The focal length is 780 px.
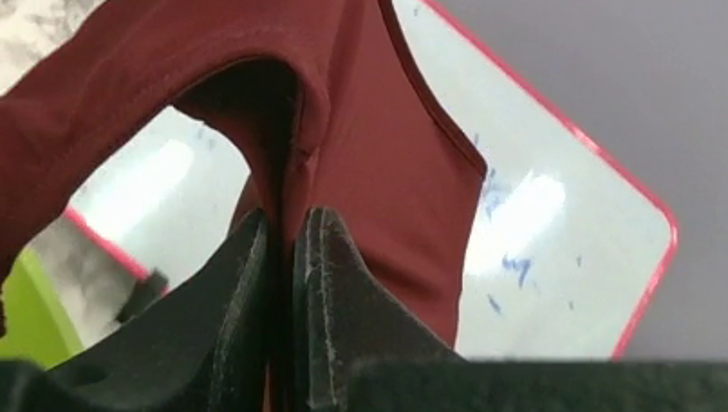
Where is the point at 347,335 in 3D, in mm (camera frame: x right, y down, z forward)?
(-2, 14, 86)

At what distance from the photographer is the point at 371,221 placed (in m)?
0.178

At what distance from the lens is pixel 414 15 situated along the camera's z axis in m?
0.590

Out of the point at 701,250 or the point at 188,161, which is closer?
the point at 188,161

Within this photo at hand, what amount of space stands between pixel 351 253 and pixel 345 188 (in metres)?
0.052

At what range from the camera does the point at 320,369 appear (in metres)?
0.077

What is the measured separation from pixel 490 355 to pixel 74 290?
0.929 feet

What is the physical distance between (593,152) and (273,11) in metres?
0.518

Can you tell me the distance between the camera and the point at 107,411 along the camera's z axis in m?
0.040

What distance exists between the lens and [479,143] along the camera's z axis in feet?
1.934

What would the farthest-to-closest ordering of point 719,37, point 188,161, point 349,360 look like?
1. point 719,37
2. point 188,161
3. point 349,360

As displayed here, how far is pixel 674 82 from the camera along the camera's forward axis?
25.92 inches

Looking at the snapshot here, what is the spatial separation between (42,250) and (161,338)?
456mm

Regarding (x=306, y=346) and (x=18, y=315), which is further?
(x=18, y=315)

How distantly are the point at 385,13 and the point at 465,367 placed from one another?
153mm

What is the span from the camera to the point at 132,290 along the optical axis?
51.9 cm

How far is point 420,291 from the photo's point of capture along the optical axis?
198 mm

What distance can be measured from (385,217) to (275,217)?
5.3 cm

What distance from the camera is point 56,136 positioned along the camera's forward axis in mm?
142

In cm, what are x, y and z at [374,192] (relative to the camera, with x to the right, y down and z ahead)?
(0.2, -0.3, 17.9)

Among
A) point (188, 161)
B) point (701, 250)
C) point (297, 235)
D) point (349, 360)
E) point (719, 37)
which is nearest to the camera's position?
point (349, 360)

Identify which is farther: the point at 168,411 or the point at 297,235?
the point at 297,235

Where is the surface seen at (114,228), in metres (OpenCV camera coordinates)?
(-0.157, 0.014, 0.488)
